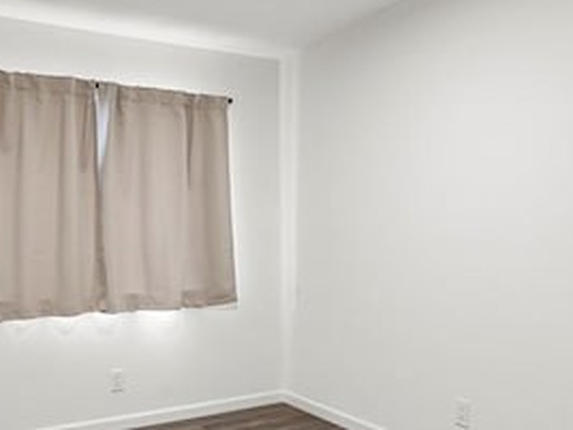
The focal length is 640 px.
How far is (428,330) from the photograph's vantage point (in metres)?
3.48

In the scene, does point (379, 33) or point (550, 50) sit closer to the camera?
point (550, 50)

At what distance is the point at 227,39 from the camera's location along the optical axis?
170 inches

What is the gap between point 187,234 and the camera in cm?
429

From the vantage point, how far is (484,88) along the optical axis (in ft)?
10.5

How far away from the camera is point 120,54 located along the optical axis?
4.12 meters

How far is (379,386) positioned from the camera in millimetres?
3812

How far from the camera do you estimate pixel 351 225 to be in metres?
4.09

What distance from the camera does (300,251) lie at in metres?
4.59

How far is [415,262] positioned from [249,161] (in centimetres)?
158

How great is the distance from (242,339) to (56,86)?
2097 mm

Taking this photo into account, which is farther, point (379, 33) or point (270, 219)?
point (270, 219)

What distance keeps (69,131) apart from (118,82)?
49 cm

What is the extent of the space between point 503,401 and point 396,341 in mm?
790

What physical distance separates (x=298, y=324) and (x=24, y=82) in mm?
2416

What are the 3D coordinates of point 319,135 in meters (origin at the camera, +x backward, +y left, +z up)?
(-4.41, -0.23, 0.54)

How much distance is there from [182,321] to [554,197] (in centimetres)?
251

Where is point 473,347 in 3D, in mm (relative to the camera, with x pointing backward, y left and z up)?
(-3202, -943, -673)

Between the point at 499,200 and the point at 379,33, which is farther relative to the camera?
the point at 379,33

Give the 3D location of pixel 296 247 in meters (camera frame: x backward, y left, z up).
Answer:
(-4.65, -0.07, -0.24)

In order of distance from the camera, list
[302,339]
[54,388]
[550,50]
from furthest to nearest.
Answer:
[302,339], [54,388], [550,50]

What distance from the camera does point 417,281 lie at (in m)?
3.56

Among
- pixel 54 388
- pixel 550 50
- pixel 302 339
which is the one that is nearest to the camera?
pixel 550 50
